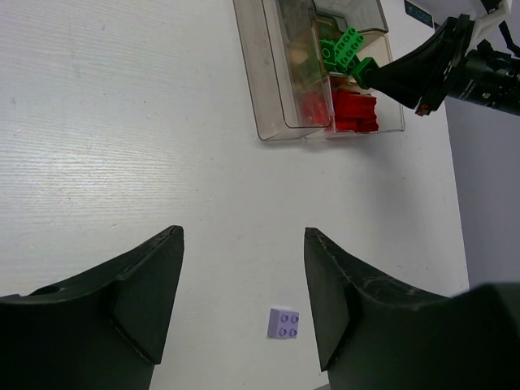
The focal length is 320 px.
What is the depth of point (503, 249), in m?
0.659
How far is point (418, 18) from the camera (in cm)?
69.8
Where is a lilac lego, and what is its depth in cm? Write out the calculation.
Pixel: (284, 321)
Edges: (269, 322), (298, 326)
Span in pixels = sqrt((298 - 269)^2 + (326 - 322)^2) = 29 px
Actual span: about 3.7 cm
Depth = focal length * actual span / span in pixels = 320 * 3.7 / 29 = 40.8 cm
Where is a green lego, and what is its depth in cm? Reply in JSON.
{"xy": [367, 65], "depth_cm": 44.8}
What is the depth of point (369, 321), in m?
0.064
